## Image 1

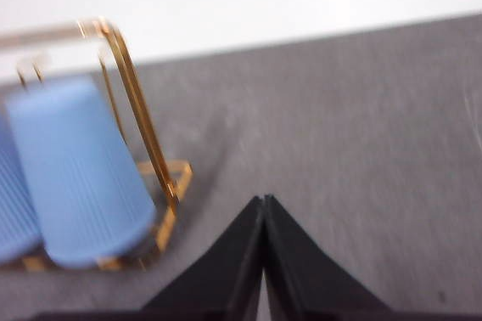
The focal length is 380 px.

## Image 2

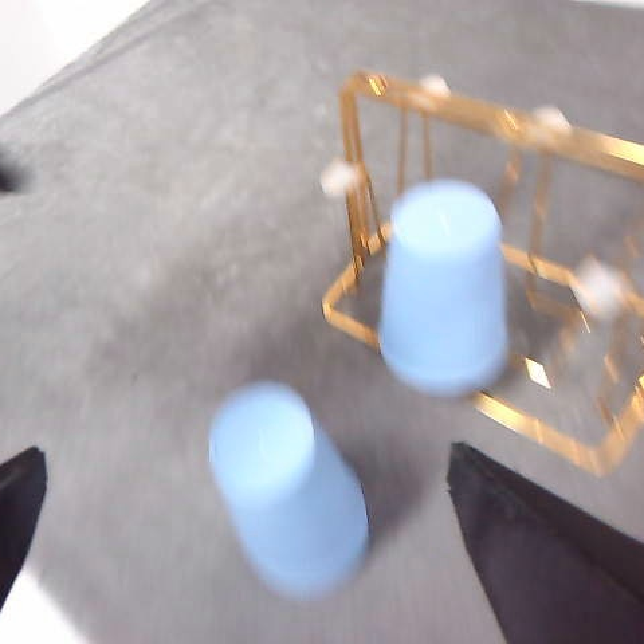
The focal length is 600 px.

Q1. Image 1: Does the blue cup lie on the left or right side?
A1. left

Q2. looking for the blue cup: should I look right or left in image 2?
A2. right

